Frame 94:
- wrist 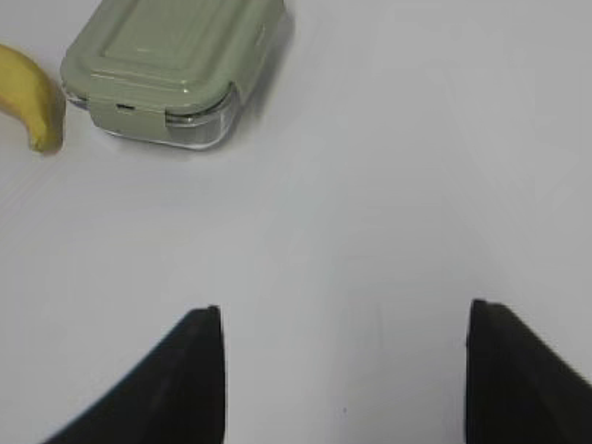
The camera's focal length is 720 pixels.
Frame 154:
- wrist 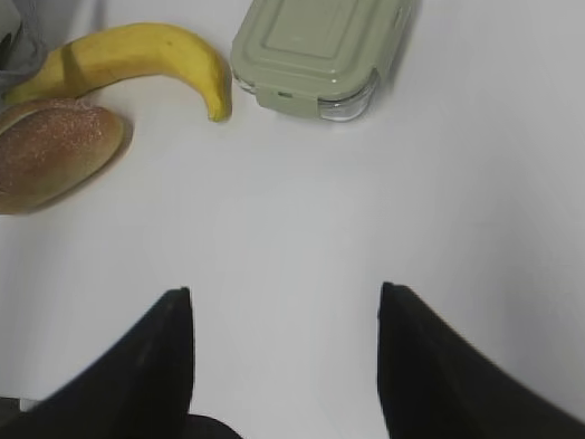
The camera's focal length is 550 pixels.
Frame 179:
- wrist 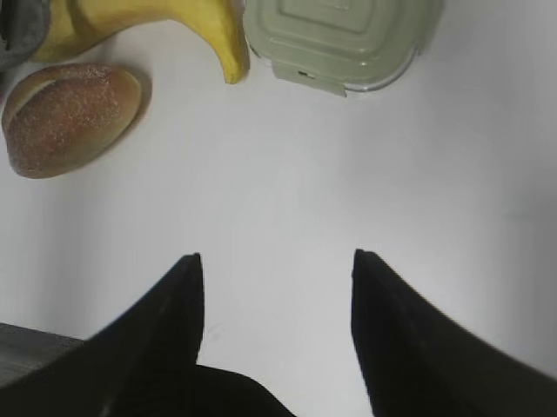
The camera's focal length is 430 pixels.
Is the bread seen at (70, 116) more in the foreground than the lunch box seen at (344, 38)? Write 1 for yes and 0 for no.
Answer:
0
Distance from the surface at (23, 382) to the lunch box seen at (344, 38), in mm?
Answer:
215 millimeters
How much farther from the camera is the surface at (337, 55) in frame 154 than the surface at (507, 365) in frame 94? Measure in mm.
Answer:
252 millimeters
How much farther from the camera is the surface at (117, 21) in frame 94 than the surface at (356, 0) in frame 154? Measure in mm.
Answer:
70 millimeters
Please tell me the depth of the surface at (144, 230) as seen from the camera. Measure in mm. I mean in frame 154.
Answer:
399 millimeters
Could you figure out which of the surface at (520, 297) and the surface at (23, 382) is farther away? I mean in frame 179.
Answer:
The surface at (520, 297)
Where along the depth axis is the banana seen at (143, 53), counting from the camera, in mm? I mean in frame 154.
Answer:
418 millimeters
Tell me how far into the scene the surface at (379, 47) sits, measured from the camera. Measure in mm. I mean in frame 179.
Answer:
227 millimeters
